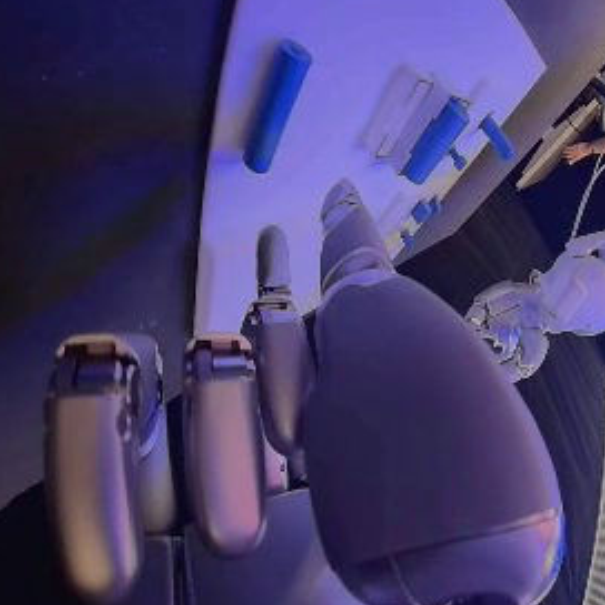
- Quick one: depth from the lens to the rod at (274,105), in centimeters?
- 11 centimeters.
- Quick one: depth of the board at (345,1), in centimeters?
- 10 centimeters.
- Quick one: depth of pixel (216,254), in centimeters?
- 19 centimeters.
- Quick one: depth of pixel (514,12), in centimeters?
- 15 centimeters.
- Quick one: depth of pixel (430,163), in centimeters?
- 20 centimeters.
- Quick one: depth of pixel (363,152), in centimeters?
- 20 centimeters.
